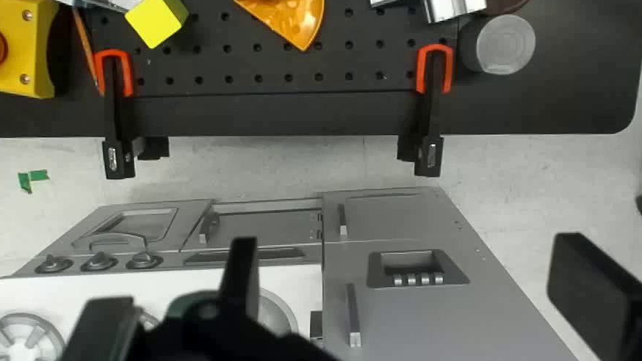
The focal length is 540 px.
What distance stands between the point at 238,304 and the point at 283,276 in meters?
0.695

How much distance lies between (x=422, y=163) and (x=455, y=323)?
25.3cm

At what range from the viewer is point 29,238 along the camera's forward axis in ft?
4.246

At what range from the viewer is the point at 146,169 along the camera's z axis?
1.231 metres

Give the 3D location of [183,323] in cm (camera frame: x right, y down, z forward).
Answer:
(-2.8, 2.9, 10.8)

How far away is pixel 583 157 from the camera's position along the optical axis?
1.210m

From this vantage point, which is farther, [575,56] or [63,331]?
[63,331]

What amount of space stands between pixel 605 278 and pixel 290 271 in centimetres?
68.7

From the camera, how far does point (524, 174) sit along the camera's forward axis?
48.05 inches

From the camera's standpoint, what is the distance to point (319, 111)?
1.571 ft

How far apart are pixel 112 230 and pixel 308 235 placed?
15.04 inches

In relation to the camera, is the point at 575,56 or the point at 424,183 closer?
the point at 575,56

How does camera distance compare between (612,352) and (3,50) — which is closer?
(612,352)

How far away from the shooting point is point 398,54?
45.9 centimetres

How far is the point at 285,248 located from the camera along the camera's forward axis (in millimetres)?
886

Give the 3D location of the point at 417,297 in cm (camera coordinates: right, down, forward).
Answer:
(12.5, 15.2, 69.4)

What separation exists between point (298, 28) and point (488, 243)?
37.48 inches

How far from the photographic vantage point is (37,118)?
0.487 m

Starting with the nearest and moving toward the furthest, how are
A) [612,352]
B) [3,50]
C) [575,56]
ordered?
[612,352] → [3,50] → [575,56]

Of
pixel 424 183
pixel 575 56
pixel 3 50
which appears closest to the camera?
pixel 3 50

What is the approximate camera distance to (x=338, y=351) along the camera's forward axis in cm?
58.6

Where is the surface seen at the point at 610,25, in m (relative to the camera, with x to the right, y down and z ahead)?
(0.238, -0.128, 0.452)

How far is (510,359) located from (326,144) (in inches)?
28.70
